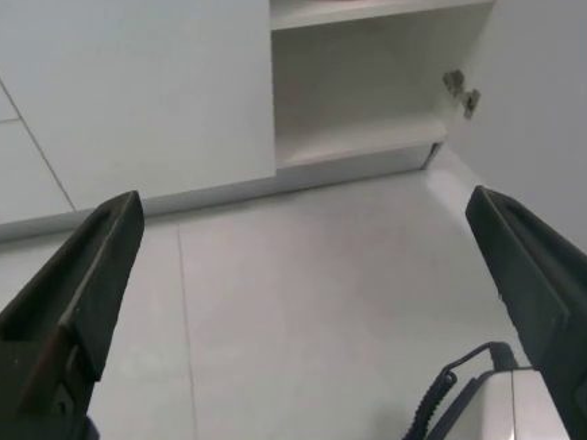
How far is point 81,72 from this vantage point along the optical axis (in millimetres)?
609

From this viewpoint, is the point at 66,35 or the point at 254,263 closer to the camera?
the point at 66,35

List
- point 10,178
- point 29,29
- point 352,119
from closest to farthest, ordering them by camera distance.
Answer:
1. point 29,29
2. point 10,178
3. point 352,119

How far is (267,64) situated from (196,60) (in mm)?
110

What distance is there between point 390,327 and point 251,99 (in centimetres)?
45.9

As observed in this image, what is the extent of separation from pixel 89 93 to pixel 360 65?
0.669 meters

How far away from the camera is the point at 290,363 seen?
28.78 inches

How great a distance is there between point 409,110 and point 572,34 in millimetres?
388

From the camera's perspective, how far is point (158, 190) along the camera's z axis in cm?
81.5

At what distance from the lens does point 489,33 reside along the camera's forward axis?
0.738 meters

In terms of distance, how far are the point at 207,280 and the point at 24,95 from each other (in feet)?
1.401

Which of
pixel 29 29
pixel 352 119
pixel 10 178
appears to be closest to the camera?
pixel 29 29

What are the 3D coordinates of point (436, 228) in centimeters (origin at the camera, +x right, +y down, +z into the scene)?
(29.7, 1.9, 93.3)

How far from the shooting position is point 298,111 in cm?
95.7

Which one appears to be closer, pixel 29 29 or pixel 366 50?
pixel 29 29

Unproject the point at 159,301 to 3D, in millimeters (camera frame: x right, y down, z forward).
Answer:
(-247, 150, 797)

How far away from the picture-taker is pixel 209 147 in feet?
2.527

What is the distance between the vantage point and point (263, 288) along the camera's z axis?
823 mm

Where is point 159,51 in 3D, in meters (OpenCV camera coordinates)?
(-0.191, -0.239, 0.618)

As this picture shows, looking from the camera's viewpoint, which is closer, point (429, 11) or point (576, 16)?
point (576, 16)

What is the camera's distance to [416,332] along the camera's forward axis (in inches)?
30.63

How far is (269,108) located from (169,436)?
54.3cm

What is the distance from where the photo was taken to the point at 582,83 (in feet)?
1.990
